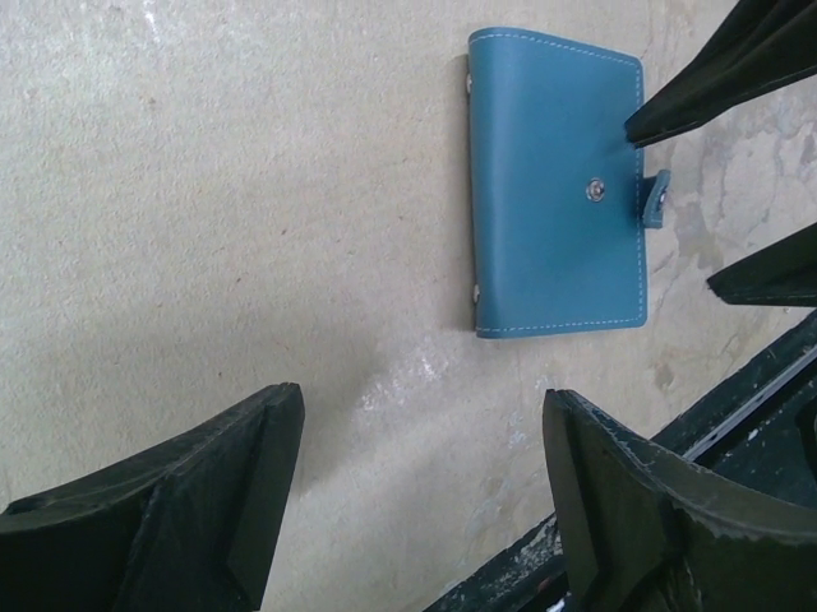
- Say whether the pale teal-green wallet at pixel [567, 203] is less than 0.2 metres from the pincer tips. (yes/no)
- yes
